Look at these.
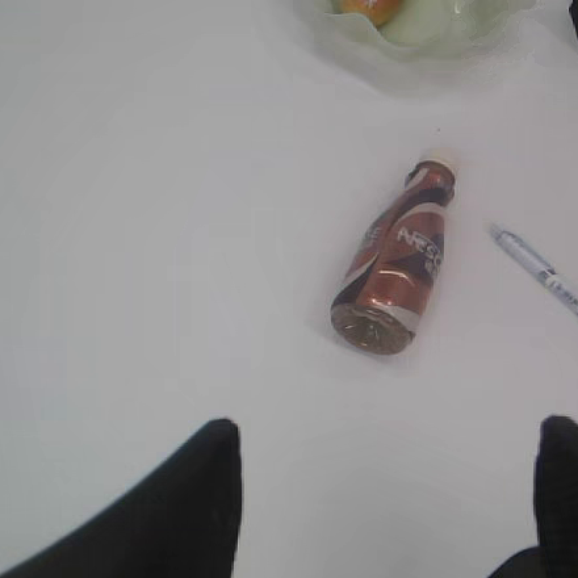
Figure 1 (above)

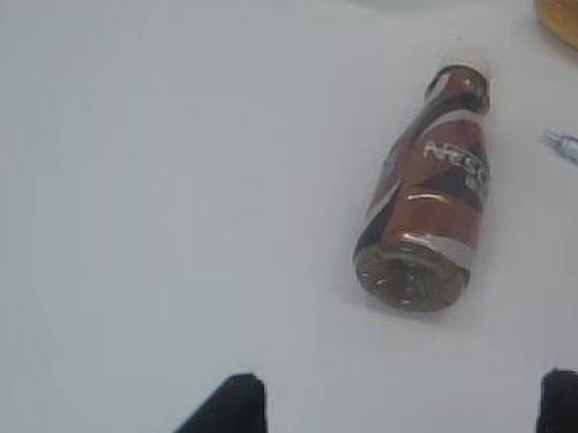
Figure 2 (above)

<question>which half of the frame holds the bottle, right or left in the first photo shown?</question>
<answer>Right</answer>
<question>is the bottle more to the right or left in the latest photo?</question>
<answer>Right</answer>
